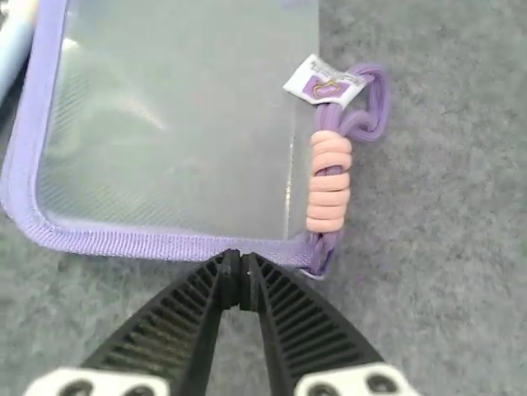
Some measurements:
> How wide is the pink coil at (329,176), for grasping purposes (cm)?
Approx. 2 centimeters.
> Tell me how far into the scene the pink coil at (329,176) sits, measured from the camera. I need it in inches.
Approx. 7 inches.
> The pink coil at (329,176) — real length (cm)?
Approx. 5 centimeters.
